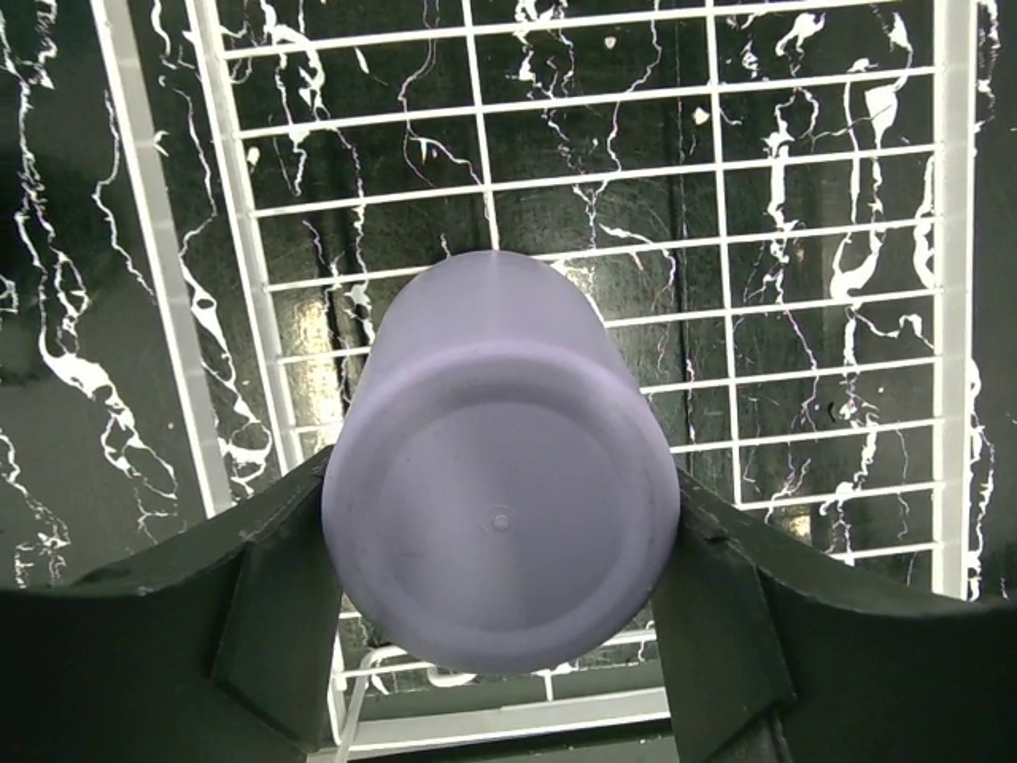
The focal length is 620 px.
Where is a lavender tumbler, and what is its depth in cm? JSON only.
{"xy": [499, 501], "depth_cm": 10.1}
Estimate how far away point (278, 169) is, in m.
0.257
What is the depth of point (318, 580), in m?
0.108
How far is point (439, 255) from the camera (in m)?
0.267
